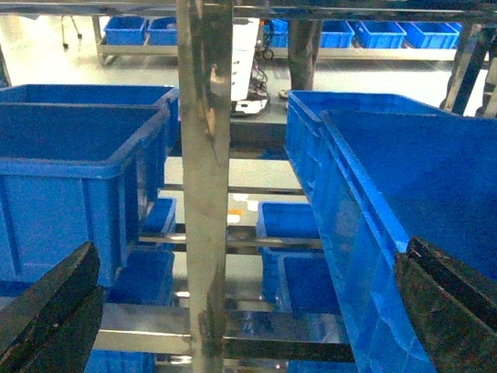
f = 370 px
- how much left or right till im lined up with the crate seen at x=24, y=183
Use a full sentence.
- The side offset from the fingertips to the crate seen at x=24, y=183 works out to 0.23m left.
- How far does the crate seen at x=24, y=183 lie from the point of view of this shot? Use a full sentence.
- From the viewpoint of this photo, the crate seen at x=24, y=183 is 0.42m away.
